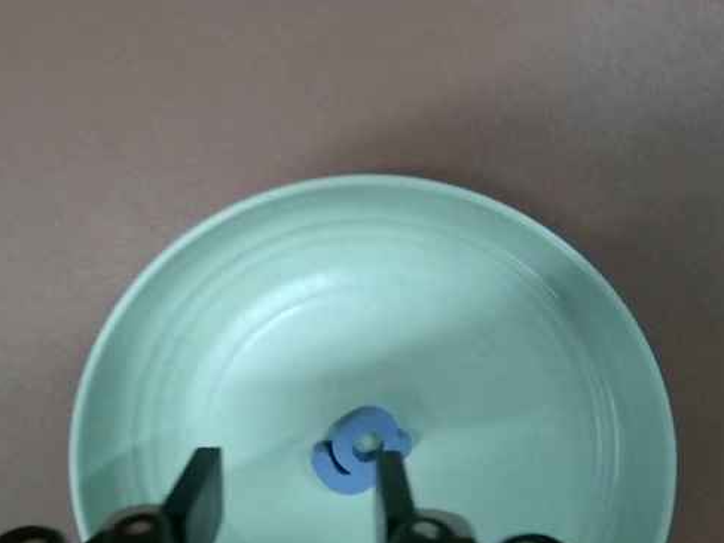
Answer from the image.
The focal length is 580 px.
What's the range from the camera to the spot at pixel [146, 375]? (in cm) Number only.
20.2
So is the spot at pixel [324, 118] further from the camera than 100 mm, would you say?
yes
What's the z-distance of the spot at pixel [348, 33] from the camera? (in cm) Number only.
20.1
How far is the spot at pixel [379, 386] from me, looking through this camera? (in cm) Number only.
20.9
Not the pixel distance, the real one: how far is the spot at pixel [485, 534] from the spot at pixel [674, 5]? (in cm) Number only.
19.8
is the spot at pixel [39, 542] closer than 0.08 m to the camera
no
